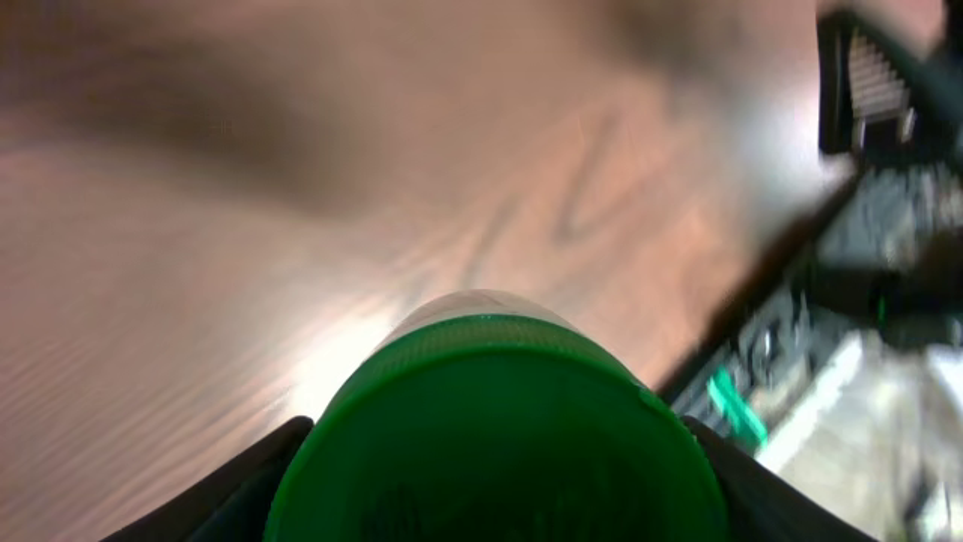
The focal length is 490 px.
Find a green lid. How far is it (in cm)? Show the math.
Location: (492, 435)
Edges: (315, 428), (683, 428)
Apparent span = 683 - 315 = 368 px
Real span ~ 5.4 cm
Distance from the camera = focal length * real span / apparent span = 490 * 5.4 / 368 = 7.2 cm
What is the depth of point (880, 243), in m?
0.464
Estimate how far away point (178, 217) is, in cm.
27.1
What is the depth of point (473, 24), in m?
0.330
